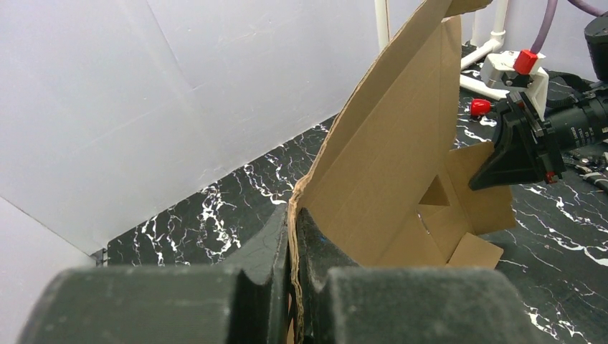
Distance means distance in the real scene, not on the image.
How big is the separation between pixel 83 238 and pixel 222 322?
834mm

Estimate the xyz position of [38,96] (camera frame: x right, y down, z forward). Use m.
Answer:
(-0.452, -0.137, 0.531)

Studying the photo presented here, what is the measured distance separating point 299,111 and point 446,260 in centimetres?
49.1

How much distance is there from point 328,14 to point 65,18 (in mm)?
497

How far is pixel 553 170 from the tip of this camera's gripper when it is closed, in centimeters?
35.6

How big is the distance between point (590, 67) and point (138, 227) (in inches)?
42.99

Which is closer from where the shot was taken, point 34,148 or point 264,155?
point 34,148

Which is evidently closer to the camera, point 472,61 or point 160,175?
point 160,175

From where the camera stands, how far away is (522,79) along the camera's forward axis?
1.003ft

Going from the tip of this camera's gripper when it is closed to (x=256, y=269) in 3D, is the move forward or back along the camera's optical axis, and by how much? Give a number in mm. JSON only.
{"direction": "back", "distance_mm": 76}

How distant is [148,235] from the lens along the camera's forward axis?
0.708 m

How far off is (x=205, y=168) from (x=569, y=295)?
0.702 m

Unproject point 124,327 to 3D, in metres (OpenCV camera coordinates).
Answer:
(-0.017, 0.015, 0.030)

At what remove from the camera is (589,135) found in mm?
323

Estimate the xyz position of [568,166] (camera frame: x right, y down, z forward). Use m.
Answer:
(0.476, -0.015, 0.540)

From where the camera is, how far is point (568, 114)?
1.073 feet

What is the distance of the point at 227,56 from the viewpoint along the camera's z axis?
2.108ft

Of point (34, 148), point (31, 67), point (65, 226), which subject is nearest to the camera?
point (31, 67)

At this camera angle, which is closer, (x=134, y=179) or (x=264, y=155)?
(x=134, y=179)

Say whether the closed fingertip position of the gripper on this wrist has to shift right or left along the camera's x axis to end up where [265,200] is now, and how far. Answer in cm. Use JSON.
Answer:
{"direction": "left", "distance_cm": 7.0}

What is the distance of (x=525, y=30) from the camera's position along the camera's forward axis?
0.767m

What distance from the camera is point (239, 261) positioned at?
80 millimetres

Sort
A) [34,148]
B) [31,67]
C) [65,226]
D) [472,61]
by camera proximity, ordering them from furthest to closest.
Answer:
[472,61], [65,226], [34,148], [31,67]

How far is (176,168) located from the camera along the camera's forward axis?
718mm

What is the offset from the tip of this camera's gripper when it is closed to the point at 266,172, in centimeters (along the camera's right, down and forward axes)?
(-7.5, -2.4, 60.0)

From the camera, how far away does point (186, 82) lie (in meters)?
0.633

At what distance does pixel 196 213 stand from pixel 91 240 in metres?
0.252
